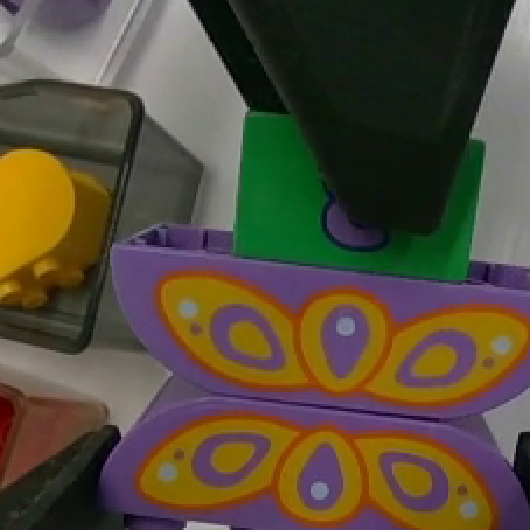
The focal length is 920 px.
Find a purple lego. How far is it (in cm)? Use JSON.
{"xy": [243, 328], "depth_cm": 12.3}
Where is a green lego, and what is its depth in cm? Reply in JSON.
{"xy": [290, 222], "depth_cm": 12.2}
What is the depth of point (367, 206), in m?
0.106
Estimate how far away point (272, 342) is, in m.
0.124
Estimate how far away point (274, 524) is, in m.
0.128
